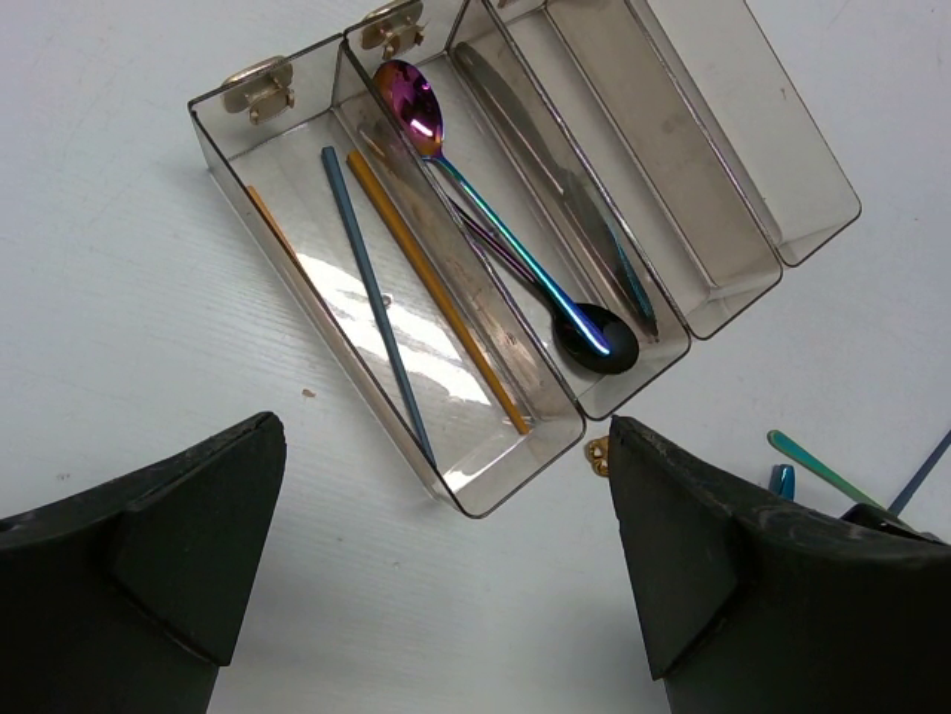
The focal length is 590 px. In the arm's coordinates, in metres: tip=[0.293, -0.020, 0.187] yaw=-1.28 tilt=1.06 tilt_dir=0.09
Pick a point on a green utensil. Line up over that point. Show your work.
Green utensil: pixel (780, 442)
Where the gripper would land: (350, 437)
Offset right in the image ≈ 0.289 m
Offset up in the image ≈ -0.003 m
Image right, in the arm's axes = (cos(yaw), sin(yaw)) = (cos(-1.28), sin(-1.28)) = (0.287, -0.958)
Image up, in the arm's axes = (-sin(yaw), cos(yaw)) = (0.958, 0.287)
Move = offset right × image right + offset up × image up = 0.289 × (0.287, -0.958) + (-0.003) × (0.958, 0.287) = (0.080, -0.278) m
New position = tip + move = (0.293, -0.020) + (0.080, -0.278) = (0.373, -0.298) m
Distance to move = √(0.080² + (-0.278)²) = 0.289 m
Lined up before moving (within 0.02 m)? 0.289 ≥ 0.02, so no
